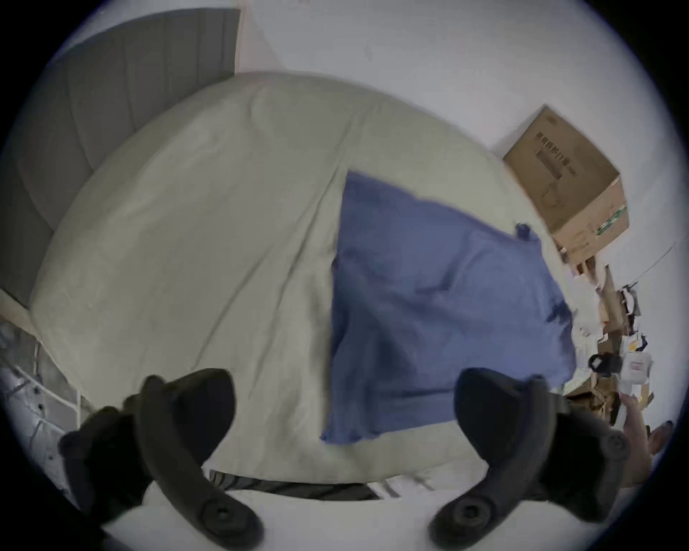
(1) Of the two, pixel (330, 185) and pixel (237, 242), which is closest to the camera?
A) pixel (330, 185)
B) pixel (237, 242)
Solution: B) pixel (237, 242)
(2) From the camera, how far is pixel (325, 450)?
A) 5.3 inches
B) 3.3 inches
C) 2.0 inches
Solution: A) 5.3 inches
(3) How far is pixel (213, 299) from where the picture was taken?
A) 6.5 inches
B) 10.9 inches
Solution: A) 6.5 inches
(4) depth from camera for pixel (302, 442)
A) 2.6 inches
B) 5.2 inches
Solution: B) 5.2 inches
